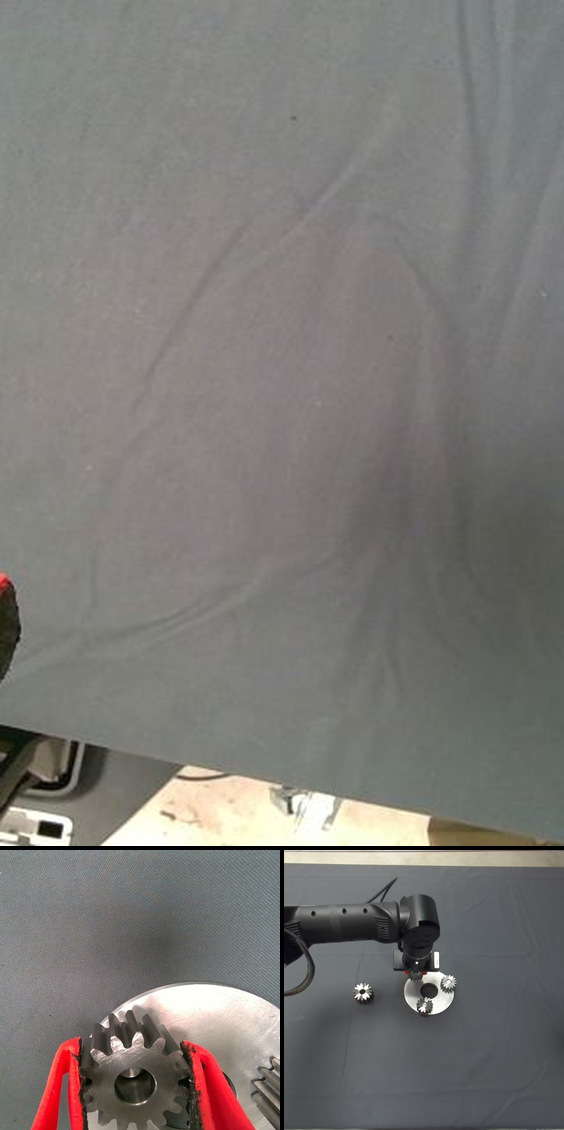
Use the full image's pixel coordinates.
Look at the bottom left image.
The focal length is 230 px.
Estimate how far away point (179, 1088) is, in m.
0.082
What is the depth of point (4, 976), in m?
0.129
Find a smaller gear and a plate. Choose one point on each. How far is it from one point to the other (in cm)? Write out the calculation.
Smaller gear: pixel (135, 1082), depth ≈ 8.9 cm
Plate: pixel (208, 1019), depth ≈ 12.5 cm
Gap in the image plane ≈ 4.9 cm
Depth gap = 12.5 - 8.9 = 3.6 cm
Distance = √(gap in the image plane² + depth gap²) = √(4.9² + 3.6²) = 6.1 cm
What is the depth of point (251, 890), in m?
0.116
